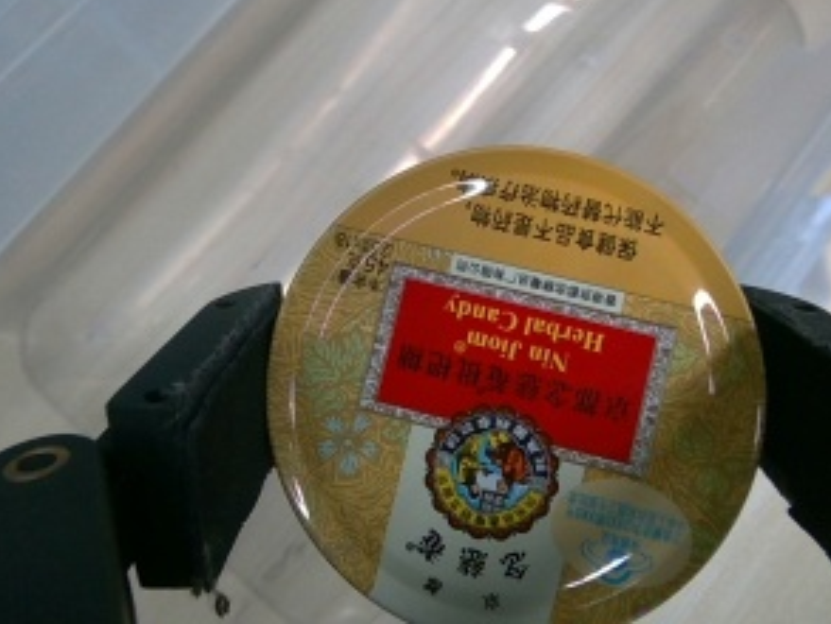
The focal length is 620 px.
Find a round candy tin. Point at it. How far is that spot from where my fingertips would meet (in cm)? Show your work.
Where the fingertips would meet: pixel (503, 324), depth ≈ 11.4 cm
Round candy tin: pixel (514, 401), depth ≈ 8.1 cm
Ahead = object depth - fingertip depth = 8.1 - 11.4 = -3.3 cm
Right of the fingertips ≈ -0.1 cm
Down from the fingertips ≈ 0.8 cm
Total distance = √(ahead² + right² + down²) = √((-3.3)² + (-0.1)² + 0.8²) = 3.4 cm
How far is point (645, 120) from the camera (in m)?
0.24
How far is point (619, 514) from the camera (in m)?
0.08
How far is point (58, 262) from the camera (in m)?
0.24
